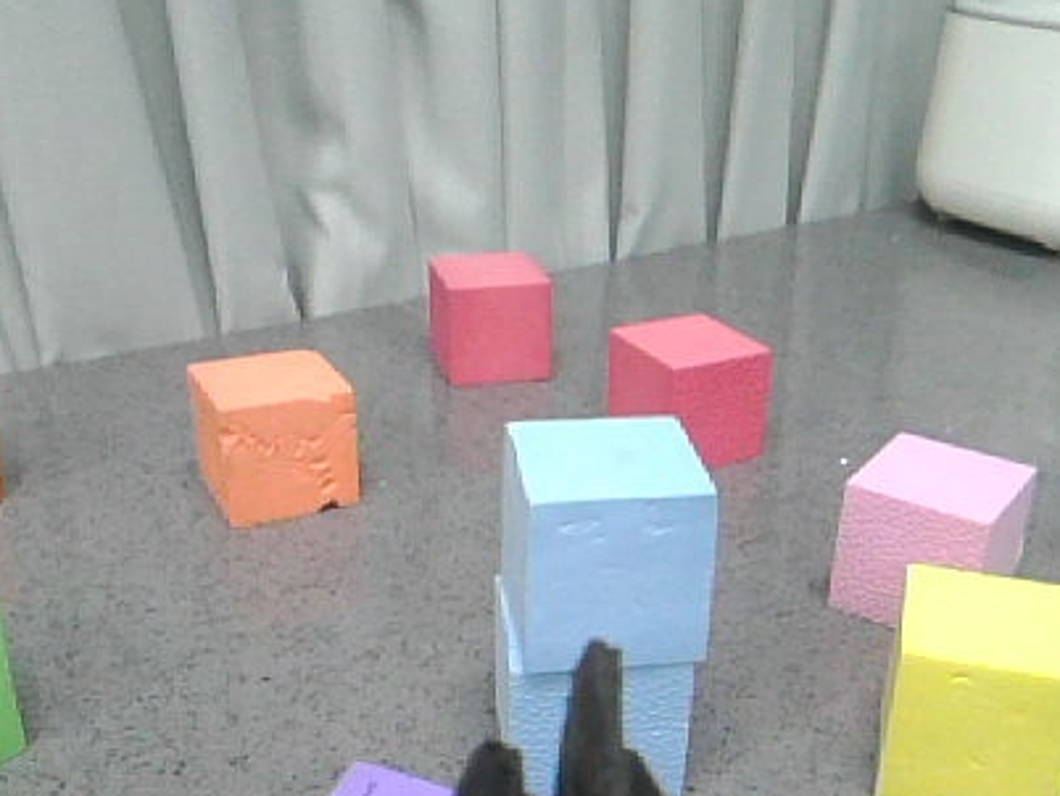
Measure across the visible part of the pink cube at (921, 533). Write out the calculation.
Physical span: about 8.0 cm
Endpoints: (842, 517), (1020, 555)
Apparent span = sqrt((1020 - 842)^2 + (555 - 517)^2) = 182 px
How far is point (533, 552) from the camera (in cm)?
38.4
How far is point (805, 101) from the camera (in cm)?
104.2
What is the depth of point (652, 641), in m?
0.405
